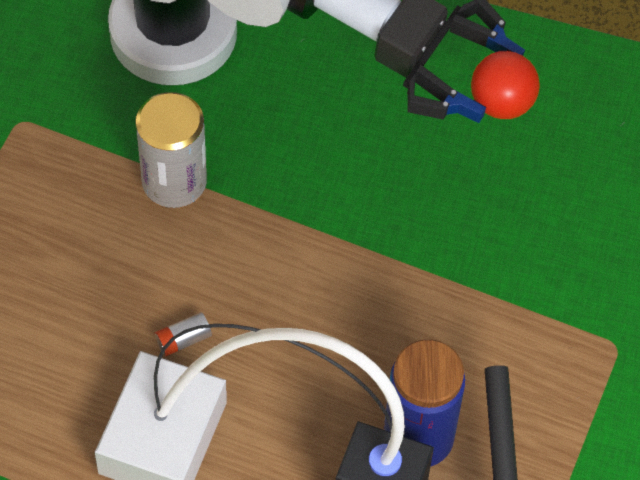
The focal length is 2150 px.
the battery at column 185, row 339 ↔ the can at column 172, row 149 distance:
0.18 m
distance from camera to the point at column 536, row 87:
2.04 m
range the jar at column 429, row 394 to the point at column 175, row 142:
0.37 m
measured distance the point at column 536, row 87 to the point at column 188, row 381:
0.43 m
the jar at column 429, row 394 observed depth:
1.92 m
